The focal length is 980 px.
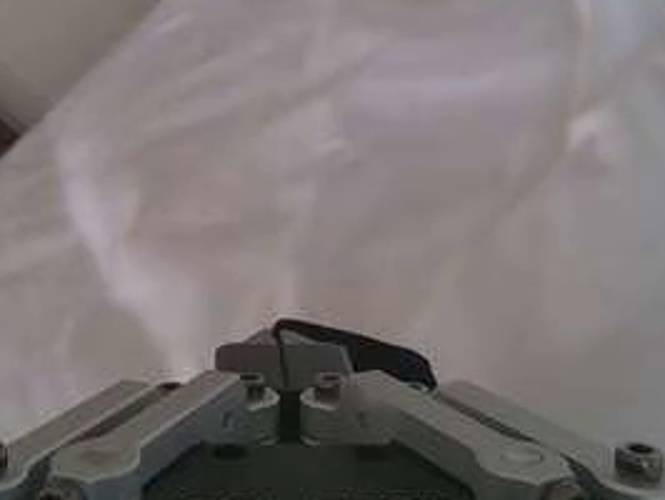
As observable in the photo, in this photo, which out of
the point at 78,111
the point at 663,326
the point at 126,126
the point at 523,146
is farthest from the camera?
the point at 78,111

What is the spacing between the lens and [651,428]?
235mm

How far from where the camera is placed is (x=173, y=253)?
1.815 ft

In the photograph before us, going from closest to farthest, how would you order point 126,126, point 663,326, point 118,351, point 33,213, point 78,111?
point 663,326, point 118,351, point 126,126, point 33,213, point 78,111

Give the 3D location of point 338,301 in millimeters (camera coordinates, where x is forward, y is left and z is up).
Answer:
(396, -2, -20)

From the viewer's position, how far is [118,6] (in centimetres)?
335.2

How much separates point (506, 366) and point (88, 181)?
22.57 inches

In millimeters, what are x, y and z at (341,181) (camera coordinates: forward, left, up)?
(463, -4, 33)

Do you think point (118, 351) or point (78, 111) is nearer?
point (118, 351)

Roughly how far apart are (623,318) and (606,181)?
2.21 inches

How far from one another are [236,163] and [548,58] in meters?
0.222

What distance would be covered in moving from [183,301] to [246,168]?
0.305 ft

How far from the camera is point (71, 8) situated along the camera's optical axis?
3.303 m

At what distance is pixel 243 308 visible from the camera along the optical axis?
44.8 centimetres

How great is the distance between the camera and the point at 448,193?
397mm

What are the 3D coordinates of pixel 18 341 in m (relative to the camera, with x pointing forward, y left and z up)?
(0.658, 0.212, -0.062)

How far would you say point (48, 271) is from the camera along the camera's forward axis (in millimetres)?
739

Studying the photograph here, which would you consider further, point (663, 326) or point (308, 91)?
point (308, 91)

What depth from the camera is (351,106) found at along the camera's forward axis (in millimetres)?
514

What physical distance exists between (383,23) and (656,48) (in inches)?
9.91

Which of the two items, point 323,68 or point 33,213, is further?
point 33,213

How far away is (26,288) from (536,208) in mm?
518

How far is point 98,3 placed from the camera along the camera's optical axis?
332.8 centimetres
